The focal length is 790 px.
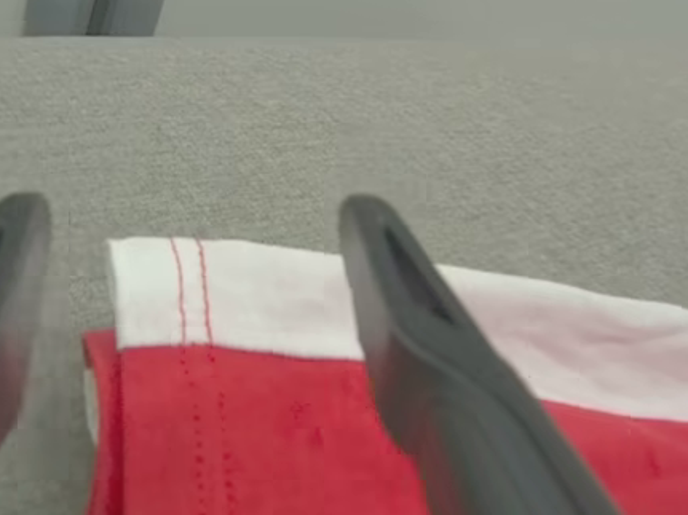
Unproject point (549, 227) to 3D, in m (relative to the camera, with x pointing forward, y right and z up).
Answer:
(0.280, 0.069, 0.011)

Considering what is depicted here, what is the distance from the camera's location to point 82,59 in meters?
0.256

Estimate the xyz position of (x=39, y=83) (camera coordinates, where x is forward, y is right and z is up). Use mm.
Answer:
(236, -97, 55)

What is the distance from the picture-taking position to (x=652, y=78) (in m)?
0.436

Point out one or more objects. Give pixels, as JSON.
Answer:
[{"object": "garment", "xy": [284, 507]}]

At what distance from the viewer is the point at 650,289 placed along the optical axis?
27.8cm

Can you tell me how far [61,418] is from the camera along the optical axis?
15.9cm

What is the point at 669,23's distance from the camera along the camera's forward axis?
970mm

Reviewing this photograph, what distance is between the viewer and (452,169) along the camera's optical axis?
28.5 centimetres

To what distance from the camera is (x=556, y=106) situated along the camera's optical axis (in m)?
0.362

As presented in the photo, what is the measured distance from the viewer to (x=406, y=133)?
0.964 ft
